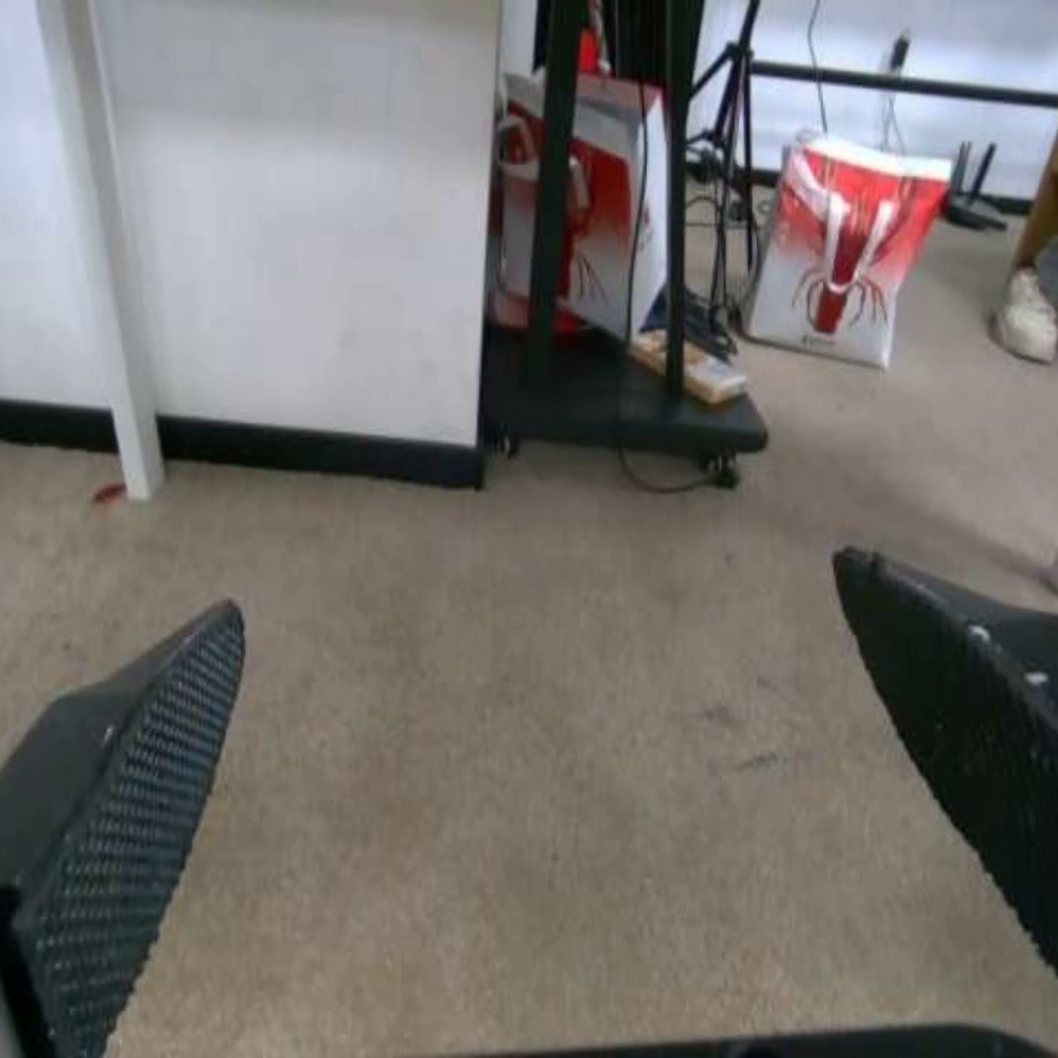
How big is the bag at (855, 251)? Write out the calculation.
True size ≈ 26.9 cm
Edge pixels: (767, 230), (911, 265)
Size in pixels = √((911 - 767)² + (265 - 230)²) = 148 px
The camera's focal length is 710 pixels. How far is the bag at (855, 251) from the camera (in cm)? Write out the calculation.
Depth = focal length × true size / size in pixels = 710 × 26.9 / 148 = 129.0 cm
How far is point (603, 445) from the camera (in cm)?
102.9
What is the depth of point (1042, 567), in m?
0.968
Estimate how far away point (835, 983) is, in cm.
52.5
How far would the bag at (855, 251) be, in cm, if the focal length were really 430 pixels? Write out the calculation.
Depth = focal length × true size / size in pixels = 430 × 26.9 / 148 = 78.2 cm
